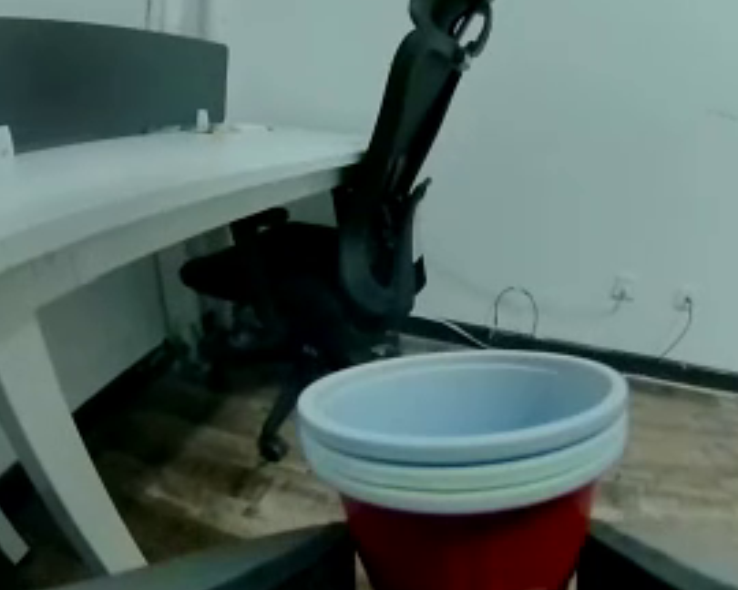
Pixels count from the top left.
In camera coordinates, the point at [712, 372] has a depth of fifty-one inches.
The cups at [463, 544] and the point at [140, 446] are forty-nine inches apart.
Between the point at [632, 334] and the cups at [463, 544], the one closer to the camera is the cups at [463, 544].
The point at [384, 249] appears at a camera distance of forty inches.
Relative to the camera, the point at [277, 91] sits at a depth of fifty-four inches.
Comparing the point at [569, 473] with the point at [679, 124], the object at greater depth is the point at [679, 124].
